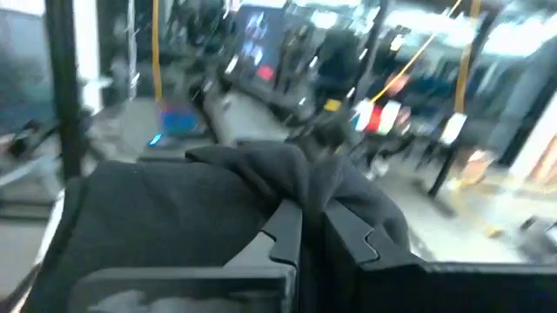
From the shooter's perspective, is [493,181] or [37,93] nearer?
[37,93]

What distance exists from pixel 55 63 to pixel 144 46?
2856mm

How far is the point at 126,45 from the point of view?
290.2 centimetres

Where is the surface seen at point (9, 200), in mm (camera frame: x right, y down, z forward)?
(-683, 104, 695)

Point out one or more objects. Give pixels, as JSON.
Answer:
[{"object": "black cloth", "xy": [296, 174]}]

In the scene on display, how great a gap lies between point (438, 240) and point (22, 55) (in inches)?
139.42

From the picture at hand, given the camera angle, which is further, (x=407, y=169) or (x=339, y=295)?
(x=407, y=169)

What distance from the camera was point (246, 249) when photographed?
0.07 metres

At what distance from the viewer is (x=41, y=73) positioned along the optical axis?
2.08 metres

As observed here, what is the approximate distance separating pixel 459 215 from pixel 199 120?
2.85 metres

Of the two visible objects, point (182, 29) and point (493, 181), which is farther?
point (493, 181)

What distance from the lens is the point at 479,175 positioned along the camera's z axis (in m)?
3.95

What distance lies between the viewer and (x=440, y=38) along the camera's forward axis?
11.180ft

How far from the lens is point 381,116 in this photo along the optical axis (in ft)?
8.07

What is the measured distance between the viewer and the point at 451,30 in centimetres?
338.6

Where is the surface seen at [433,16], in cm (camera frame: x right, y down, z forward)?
(172.2, -165.3, 331.0)

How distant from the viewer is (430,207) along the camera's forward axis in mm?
2984

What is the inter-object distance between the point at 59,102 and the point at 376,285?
0.69 metres
